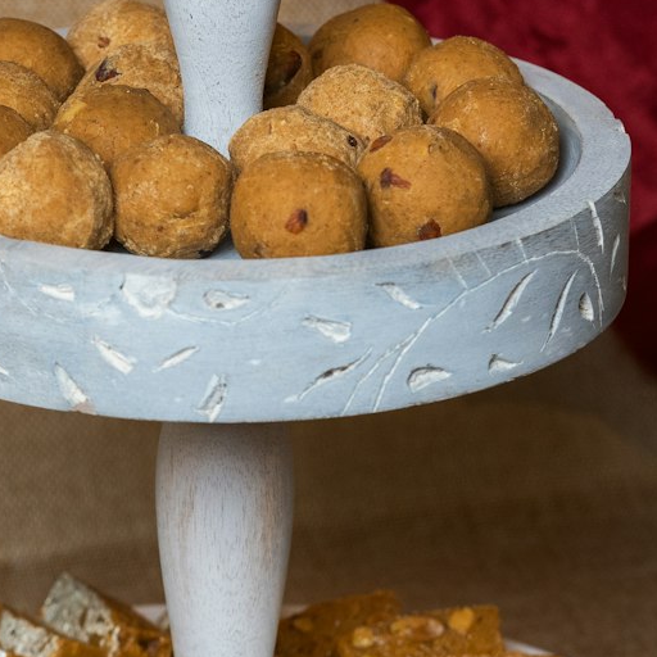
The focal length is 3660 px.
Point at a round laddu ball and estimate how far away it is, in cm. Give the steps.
Position in the image: (422, 187)
Endpoints: (370, 196), (488, 175)
Apparent size = √((488 - 370)² + (196 - 175)²) = 120 px
True size ≈ 3.6 cm
Depth = focal length · true size / apparent size = 3660 · 3.6 / 120 = 109.8 cm
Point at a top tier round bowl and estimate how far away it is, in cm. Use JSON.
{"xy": [222, 293], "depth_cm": 104.4}
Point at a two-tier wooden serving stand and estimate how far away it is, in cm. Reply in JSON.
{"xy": [234, 515], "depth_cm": 117.2}
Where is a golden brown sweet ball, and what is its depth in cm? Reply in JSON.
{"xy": [48, 193], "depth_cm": 108.4}
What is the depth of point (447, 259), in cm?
105.8
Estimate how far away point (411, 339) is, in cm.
105.8
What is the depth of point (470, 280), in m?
1.06
